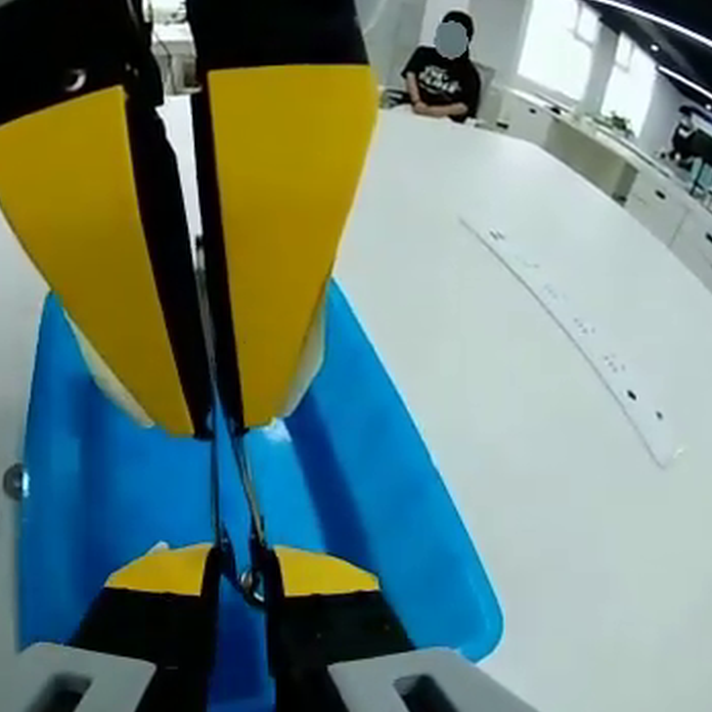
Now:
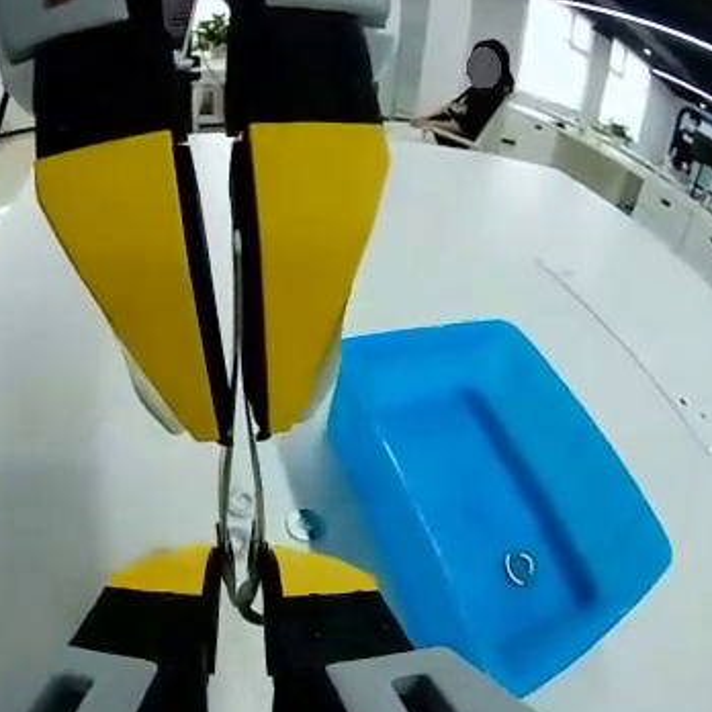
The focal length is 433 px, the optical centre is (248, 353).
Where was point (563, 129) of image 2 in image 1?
[558, 115]
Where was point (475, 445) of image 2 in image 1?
hidden
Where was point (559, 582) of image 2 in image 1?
hidden
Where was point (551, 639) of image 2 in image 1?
hidden
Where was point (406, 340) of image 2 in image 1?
hidden
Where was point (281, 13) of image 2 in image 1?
moved
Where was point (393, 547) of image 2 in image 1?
[69, 523]
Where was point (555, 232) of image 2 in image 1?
[500, 196]
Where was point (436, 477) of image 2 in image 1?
[189, 455]
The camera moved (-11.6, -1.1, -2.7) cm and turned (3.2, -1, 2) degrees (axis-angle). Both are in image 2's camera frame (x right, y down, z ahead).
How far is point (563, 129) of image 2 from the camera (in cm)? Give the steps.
In image 1: (558, 115)
Lens distortion: too large to triangulate
Estimated depth ≈ 205.8 cm
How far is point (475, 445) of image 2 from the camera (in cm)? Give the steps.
In image 1: hidden, so can't triangulate
Estimated depth ≈ 21.6 cm
